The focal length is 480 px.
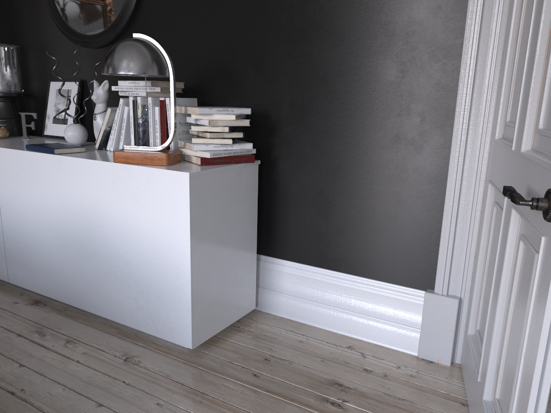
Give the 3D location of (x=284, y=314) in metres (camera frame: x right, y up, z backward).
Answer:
(0.05, -0.56, -2.69)

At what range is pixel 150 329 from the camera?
2369mm

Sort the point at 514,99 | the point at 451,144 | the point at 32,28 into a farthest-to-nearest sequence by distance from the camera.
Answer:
the point at 32,28, the point at 451,144, the point at 514,99

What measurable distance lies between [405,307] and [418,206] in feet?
1.66

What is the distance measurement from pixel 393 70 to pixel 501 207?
80cm

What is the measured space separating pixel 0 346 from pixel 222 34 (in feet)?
6.39

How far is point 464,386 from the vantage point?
6.87 feet

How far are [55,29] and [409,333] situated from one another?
2988 millimetres

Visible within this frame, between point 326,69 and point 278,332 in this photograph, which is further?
point 278,332

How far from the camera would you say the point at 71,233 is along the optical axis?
8.35 ft

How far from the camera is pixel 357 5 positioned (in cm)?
219

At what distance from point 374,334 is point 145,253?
3.98 ft

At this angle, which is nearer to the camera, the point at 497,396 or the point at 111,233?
the point at 497,396

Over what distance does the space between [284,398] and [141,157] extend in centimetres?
125

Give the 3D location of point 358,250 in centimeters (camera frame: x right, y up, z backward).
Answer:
(42, -17, -243)

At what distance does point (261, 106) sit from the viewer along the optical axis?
2.55m

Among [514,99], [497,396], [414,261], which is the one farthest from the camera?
[414,261]

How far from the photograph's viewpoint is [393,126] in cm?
221

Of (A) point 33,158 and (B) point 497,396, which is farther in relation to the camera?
(A) point 33,158

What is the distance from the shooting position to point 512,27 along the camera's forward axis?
180cm

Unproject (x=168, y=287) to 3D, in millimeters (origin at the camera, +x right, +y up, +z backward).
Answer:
(-505, -336, -2245)

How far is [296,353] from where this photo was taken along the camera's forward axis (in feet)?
7.62

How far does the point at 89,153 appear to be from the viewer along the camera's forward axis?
2.59 meters
